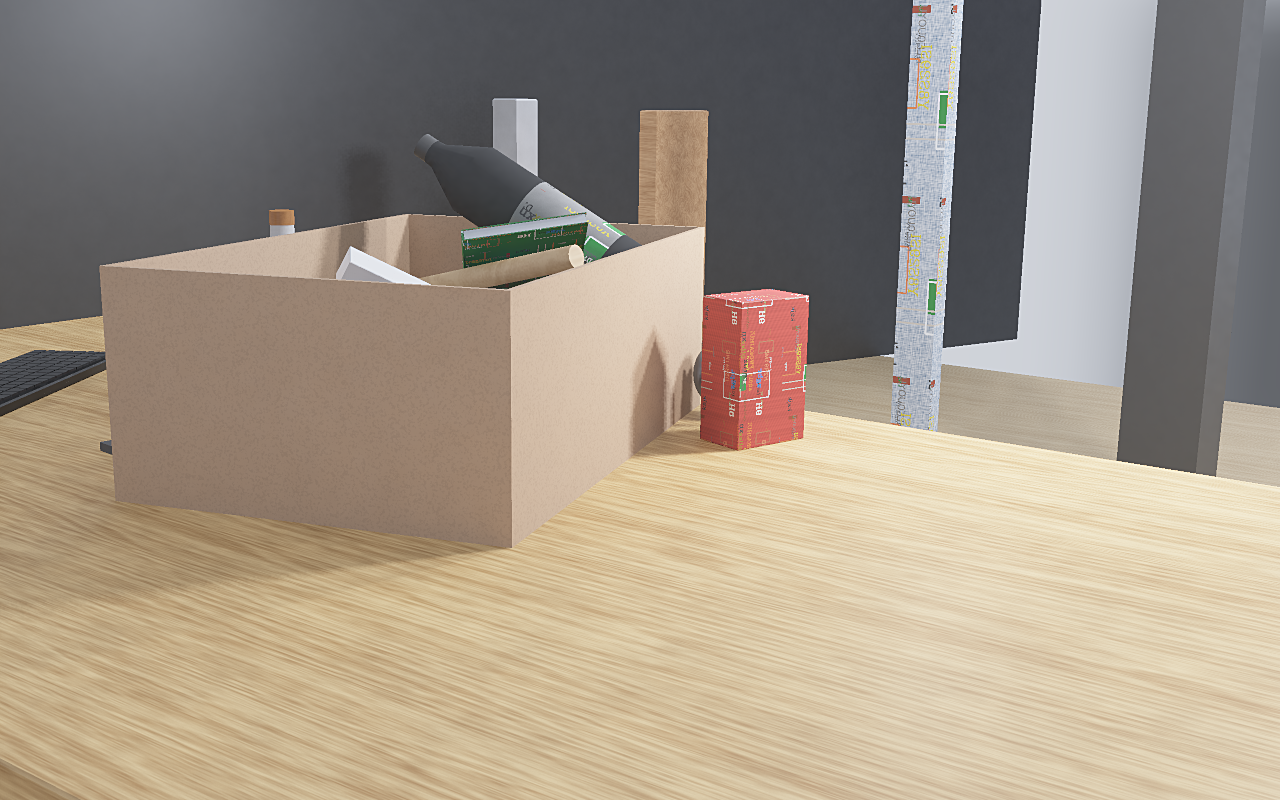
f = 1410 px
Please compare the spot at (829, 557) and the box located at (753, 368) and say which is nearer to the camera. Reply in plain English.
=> The spot at (829, 557) is closer to the camera.
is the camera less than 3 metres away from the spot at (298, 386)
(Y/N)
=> Y
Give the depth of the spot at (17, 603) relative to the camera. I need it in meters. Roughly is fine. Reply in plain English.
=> 1.1 metres.
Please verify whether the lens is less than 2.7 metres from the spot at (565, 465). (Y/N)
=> Y
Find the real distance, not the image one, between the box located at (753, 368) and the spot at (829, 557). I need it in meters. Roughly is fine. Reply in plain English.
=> I get 0.4 metres.
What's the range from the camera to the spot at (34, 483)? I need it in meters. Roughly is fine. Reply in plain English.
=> Close to 1.4 metres.
